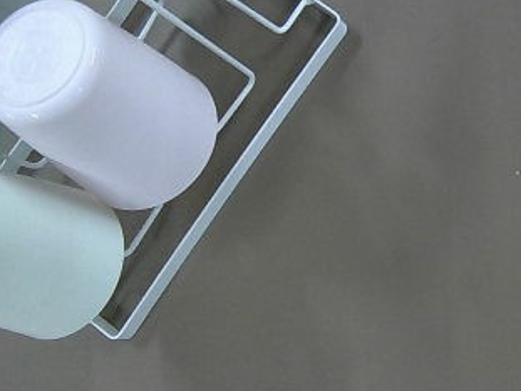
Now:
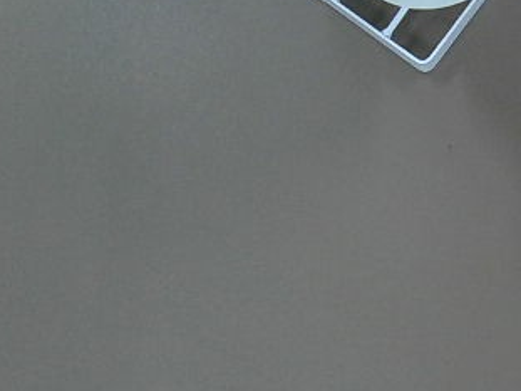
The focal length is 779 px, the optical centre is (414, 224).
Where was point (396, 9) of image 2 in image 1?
hidden
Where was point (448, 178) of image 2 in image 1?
out of view
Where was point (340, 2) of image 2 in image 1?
hidden
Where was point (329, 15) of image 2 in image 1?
hidden
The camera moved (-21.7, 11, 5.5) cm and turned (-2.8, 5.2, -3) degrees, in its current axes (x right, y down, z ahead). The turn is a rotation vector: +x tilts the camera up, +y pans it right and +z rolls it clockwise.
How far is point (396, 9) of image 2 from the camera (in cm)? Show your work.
Same point in image 1: hidden, so can't triangulate
Depth by eye ≈ 38.9 cm
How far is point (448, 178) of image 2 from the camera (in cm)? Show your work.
Same point in image 1: out of view, so can't triangulate
Depth by eye ≈ 37.9 cm
